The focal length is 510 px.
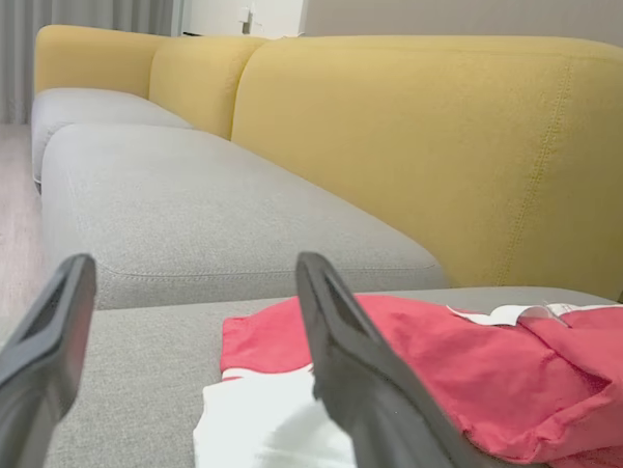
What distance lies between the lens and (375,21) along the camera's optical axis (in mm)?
1564

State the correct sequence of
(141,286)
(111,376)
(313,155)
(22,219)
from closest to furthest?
(111,376)
(141,286)
(313,155)
(22,219)

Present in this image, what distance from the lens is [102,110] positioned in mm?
1743

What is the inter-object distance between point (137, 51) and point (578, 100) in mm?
2272

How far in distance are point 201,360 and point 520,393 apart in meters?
0.195

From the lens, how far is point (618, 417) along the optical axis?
0.940ft

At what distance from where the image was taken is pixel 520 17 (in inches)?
45.97

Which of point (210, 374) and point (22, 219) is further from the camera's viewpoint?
point (22, 219)

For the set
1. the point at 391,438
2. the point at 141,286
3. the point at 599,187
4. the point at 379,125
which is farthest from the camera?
the point at 379,125

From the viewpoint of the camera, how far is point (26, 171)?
2033 millimetres

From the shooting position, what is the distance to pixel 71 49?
238.1cm

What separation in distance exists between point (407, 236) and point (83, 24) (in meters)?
3.007

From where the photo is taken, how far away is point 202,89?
6.086ft

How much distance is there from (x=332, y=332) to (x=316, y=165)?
45.10 inches

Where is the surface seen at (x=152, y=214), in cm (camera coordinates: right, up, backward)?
(-22.5, 2.8, -70.3)

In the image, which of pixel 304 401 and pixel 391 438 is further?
pixel 304 401

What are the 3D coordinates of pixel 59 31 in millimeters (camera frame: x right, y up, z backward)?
(-1272, 1048, -2383)

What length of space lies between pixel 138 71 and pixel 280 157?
1.554m

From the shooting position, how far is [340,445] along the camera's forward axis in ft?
0.870

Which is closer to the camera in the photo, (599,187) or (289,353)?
(289,353)

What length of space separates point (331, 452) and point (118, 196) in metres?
0.612

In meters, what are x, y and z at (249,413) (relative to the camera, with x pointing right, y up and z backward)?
(-0.032, -0.092, -0.260)

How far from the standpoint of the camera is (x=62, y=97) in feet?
6.493
